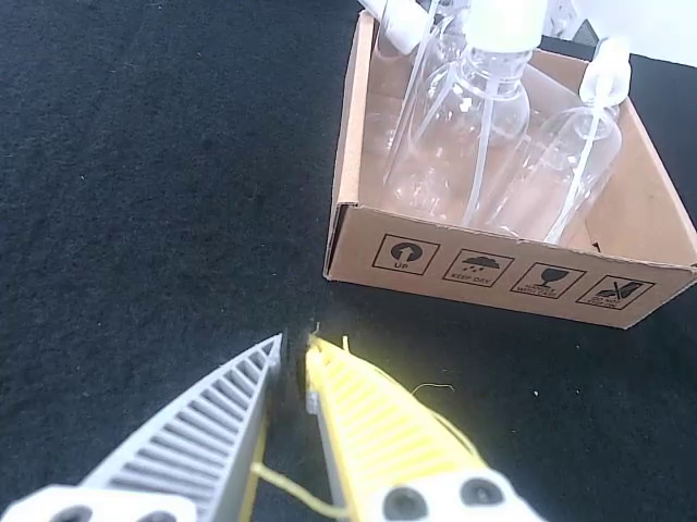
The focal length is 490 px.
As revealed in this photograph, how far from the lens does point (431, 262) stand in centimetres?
20.8

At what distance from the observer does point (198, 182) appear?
0.812 feet

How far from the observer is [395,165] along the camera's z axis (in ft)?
0.886

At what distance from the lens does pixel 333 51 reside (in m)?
0.330

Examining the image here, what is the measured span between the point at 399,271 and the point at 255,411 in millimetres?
126

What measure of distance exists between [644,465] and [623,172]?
0.461 ft

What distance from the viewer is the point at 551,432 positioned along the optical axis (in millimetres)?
205

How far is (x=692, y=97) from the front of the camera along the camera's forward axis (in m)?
0.386

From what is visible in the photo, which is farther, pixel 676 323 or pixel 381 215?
pixel 676 323

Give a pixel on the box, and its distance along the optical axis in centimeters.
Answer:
[497, 273], 21.1 centimeters

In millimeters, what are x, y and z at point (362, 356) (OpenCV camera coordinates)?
(11, 43, 209)

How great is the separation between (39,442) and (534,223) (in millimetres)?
234

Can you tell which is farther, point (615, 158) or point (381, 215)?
point (615, 158)

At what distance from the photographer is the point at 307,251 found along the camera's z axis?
23.5 centimetres

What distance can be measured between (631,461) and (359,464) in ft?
0.567

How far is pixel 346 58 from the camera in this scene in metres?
0.328

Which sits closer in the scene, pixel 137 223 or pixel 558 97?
pixel 137 223

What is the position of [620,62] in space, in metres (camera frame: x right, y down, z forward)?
(0.131, -0.089, 0.230)
